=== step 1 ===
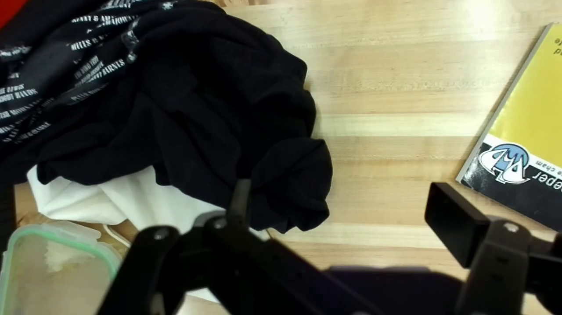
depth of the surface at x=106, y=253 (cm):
37.7
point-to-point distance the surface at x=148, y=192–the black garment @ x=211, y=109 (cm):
17.1
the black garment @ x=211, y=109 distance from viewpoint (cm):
28.5
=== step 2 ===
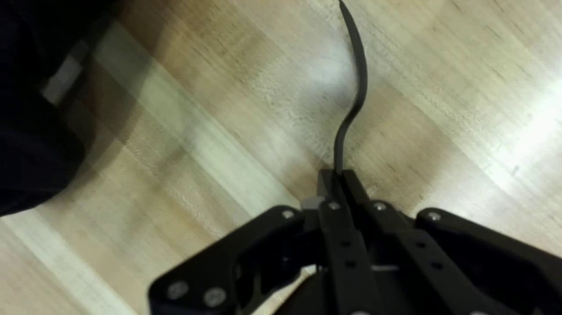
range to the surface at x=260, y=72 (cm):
17.3
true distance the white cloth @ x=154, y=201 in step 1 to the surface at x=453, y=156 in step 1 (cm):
35.9
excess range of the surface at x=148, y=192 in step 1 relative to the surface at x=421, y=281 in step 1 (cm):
30.5
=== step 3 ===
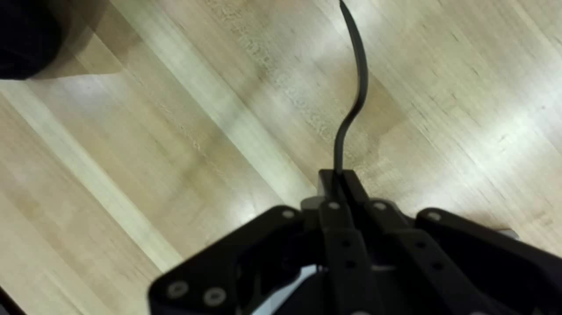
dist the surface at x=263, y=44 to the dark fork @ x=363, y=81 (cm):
7.0
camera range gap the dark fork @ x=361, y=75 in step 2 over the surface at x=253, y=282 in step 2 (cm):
6.4
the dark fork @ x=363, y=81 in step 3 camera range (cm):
20.4
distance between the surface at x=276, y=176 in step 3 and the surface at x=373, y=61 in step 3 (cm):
10.3
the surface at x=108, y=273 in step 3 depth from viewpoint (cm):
29.9
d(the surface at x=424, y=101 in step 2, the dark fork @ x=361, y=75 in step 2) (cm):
3.4
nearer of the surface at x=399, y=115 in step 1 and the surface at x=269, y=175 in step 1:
surface at x=269, y=175 in step 1
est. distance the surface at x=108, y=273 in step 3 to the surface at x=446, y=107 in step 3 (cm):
31.4
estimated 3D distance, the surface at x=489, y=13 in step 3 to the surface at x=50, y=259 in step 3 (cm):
40.9
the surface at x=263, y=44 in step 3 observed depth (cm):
21.6
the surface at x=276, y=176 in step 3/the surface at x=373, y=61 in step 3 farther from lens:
surface at x=276, y=176 in step 3
